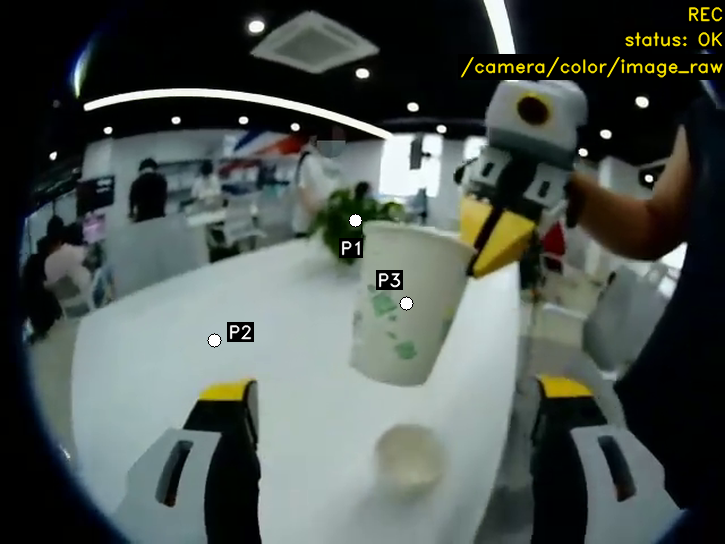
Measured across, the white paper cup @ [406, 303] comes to 5.3 centimetres.
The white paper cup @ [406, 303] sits 11.7 centimetres from the camera.
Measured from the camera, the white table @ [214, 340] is 44.8 centimetres away.
